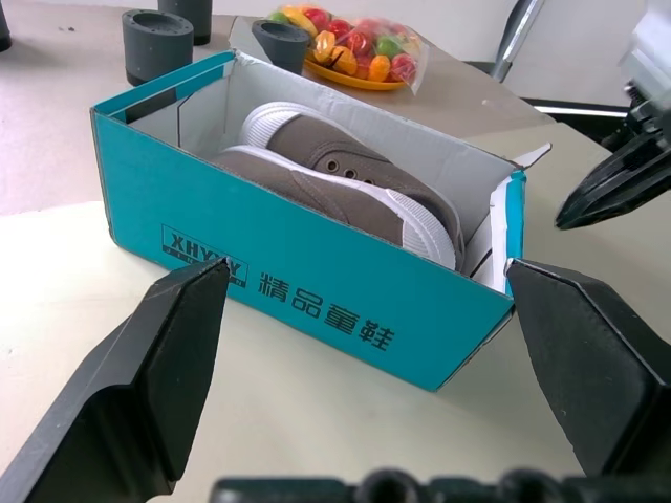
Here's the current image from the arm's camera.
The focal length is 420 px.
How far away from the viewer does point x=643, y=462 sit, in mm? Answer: 64 mm.
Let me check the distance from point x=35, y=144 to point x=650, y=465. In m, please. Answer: 0.370 m.
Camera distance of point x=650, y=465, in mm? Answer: 63 mm.
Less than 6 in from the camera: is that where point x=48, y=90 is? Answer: No.
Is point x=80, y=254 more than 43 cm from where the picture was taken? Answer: No.
